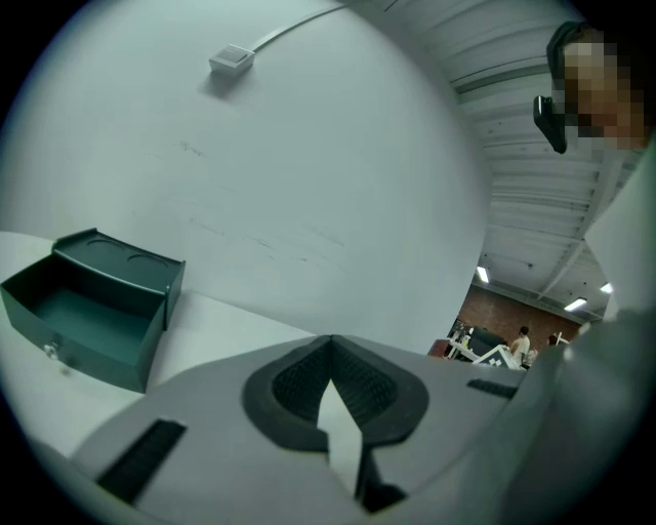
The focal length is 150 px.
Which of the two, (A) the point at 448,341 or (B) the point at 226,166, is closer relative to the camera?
(B) the point at 226,166

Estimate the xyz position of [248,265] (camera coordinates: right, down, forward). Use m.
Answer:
(-0.195, 0.010, 0.356)

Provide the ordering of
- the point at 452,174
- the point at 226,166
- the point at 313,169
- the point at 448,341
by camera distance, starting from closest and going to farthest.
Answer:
1. the point at 226,166
2. the point at 313,169
3. the point at 452,174
4. the point at 448,341

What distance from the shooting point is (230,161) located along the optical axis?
283mm

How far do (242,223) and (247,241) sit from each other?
0.04 meters

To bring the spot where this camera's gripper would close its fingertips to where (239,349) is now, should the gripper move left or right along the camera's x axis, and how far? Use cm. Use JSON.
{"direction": "left", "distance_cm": 16.8}

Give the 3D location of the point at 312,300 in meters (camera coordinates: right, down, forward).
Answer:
(-0.048, 0.119, 0.451)

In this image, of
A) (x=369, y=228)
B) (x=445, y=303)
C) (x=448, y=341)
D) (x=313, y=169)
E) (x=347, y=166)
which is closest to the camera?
(x=313, y=169)

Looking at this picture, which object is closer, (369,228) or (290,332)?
(290,332)

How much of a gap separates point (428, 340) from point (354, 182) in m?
1.16

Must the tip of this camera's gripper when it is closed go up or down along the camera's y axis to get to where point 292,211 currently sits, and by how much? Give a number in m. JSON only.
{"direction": "up", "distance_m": 0.178}

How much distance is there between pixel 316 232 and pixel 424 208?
1.653 ft

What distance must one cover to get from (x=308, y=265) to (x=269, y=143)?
1.084ft

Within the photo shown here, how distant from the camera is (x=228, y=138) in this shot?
0.869 feet

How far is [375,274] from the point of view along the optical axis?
53.6 centimetres

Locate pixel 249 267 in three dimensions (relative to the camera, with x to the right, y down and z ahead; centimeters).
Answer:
(-19.3, 1.5, 35.7)

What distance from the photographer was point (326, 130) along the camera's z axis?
0.35m

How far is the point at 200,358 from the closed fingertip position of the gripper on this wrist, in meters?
0.23

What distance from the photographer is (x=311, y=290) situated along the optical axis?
0.44 meters

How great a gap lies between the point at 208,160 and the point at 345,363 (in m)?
0.44

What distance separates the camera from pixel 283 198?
1.169 feet

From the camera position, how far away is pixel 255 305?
15.03 inches

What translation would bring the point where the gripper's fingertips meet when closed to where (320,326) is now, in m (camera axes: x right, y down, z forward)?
(-0.033, 0.161, 0.374)

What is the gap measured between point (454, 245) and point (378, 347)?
1.02m

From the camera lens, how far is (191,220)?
0.28 m

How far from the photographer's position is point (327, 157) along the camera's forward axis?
0.38 m

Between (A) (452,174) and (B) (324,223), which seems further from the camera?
(A) (452,174)
